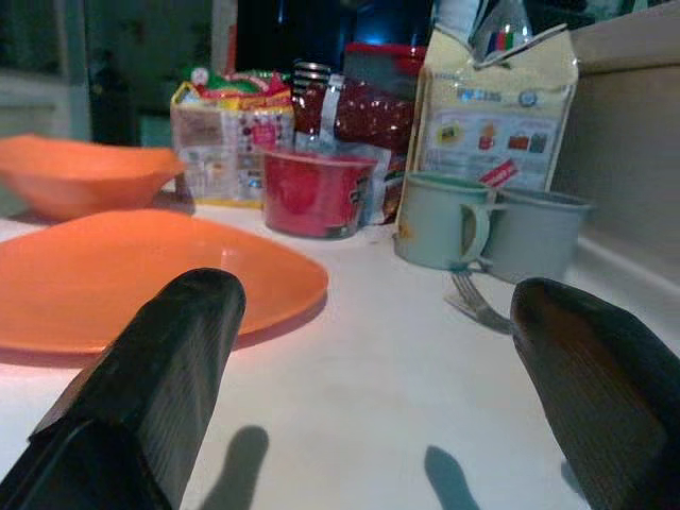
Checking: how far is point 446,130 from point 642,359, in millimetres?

421 mm

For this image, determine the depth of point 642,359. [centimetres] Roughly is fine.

6 cm

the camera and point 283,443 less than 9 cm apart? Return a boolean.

False

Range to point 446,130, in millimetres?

453 mm

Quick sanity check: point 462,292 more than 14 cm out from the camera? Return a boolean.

True

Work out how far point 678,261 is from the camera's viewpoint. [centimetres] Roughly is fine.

34 cm

